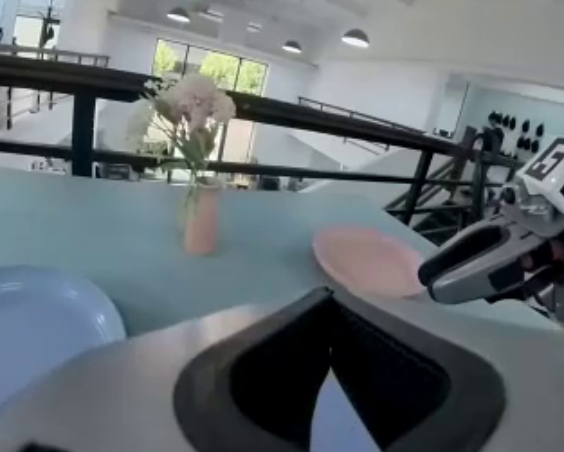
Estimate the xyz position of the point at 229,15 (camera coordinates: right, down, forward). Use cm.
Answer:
(-136.2, -467.3, 500.8)

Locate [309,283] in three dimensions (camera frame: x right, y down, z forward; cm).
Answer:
(4.6, 10.2, 48.5)

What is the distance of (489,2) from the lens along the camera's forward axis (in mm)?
2588

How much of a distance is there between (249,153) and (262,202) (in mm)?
6410

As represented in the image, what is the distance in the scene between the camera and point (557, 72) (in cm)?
216.7

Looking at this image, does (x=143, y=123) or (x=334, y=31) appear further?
(x=334, y=31)

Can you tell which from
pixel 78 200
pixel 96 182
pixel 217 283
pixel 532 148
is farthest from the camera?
pixel 532 148

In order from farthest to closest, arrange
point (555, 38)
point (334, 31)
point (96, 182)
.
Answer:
point (334, 31) > point (555, 38) > point (96, 182)

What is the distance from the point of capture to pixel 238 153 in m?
6.890

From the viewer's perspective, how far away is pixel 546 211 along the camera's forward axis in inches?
6.53

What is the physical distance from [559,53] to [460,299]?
15.098ft

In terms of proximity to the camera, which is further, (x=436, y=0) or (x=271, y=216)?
(x=436, y=0)

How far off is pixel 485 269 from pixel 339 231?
17.52 inches

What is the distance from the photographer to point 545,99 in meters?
3.326

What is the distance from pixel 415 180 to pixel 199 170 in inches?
46.64

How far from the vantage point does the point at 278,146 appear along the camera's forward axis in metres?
6.723

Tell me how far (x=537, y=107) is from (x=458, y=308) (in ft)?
19.313

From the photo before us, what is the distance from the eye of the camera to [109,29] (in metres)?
4.784

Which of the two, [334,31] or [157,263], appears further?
[334,31]

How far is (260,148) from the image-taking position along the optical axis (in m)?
6.804

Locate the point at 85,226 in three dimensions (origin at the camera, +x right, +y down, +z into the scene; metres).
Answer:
(-0.365, 0.016, 0.471)

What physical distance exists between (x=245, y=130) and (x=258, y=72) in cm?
149.8

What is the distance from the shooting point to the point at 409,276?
52.5 cm
